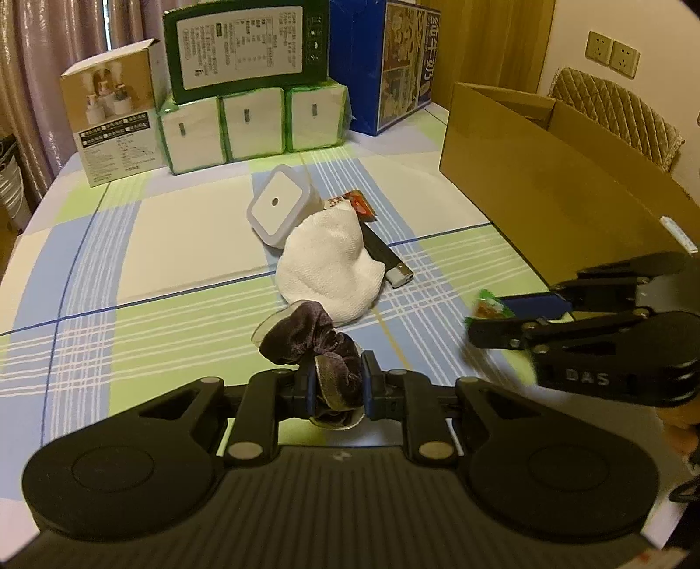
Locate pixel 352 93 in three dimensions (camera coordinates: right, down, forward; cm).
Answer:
(1.7, -28.6, 45.3)

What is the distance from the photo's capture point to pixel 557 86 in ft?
2.16

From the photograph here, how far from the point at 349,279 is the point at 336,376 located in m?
0.12

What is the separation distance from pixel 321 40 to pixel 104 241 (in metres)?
0.36

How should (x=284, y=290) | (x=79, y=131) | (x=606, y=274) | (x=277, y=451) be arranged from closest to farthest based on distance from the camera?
(x=277, y=451)
(x=606, y=274)
(x=284, y=290)
(x=79, y=131)

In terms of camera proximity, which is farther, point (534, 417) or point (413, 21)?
point (413, 21)

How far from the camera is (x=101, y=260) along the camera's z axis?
0.28 meters

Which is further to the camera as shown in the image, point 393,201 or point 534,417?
point 393,201

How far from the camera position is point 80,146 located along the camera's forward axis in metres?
0.32

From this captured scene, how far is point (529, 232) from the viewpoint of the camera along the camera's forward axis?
290 millimetres

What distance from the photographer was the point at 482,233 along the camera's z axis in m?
0.33

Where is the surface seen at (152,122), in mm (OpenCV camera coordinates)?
(-255, -209, 351)

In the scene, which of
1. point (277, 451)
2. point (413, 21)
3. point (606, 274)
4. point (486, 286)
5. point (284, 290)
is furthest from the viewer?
point (413, 21)

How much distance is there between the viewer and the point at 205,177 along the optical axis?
1.262ft

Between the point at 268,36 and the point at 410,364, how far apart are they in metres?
0.39

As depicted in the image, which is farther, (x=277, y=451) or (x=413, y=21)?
(x=413, y=21)

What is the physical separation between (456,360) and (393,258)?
0.11 metres

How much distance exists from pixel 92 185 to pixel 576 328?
56.4 cm

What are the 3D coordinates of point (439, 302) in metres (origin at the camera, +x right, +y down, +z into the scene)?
(0.081, 0.021, 0.265)

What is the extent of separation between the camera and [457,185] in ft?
1.28

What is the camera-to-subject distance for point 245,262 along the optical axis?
0.29 metres

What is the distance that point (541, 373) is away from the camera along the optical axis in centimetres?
12.4

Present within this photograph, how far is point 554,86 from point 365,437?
3.278 feet
